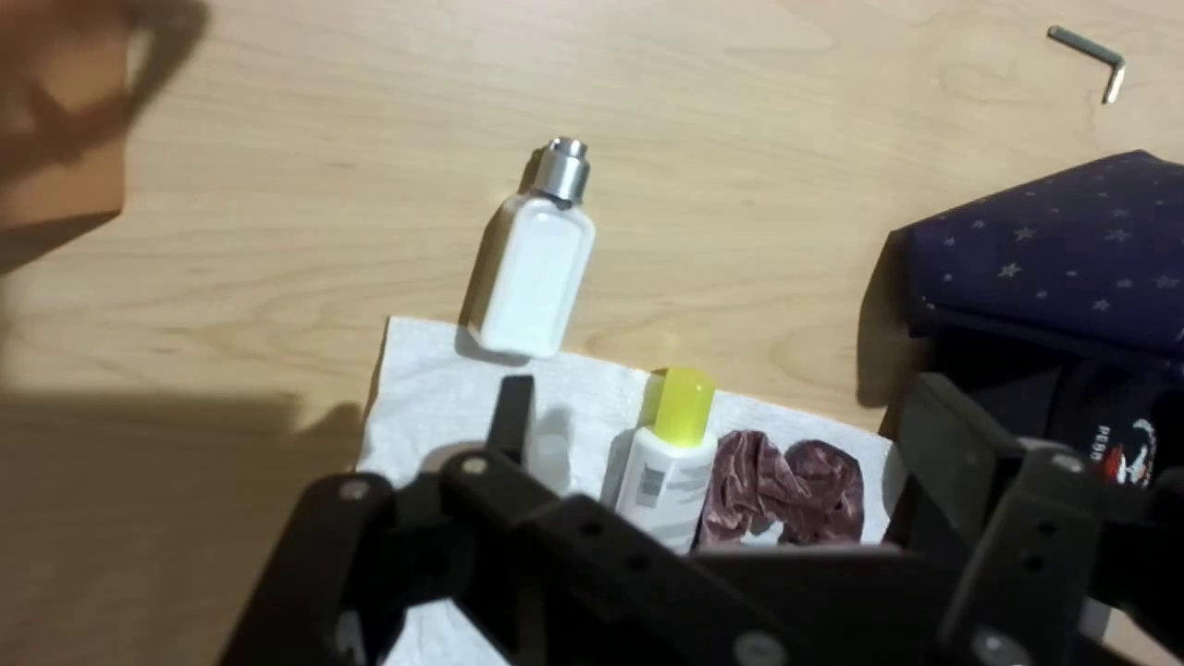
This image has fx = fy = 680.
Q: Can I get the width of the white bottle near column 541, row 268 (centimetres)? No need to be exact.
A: 4
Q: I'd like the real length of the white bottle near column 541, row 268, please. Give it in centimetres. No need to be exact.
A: 8
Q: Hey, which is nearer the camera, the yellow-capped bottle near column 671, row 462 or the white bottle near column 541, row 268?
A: white bottle
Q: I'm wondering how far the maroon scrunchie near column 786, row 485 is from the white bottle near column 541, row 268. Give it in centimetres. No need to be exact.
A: 16
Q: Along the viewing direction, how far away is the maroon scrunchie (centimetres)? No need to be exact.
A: 31
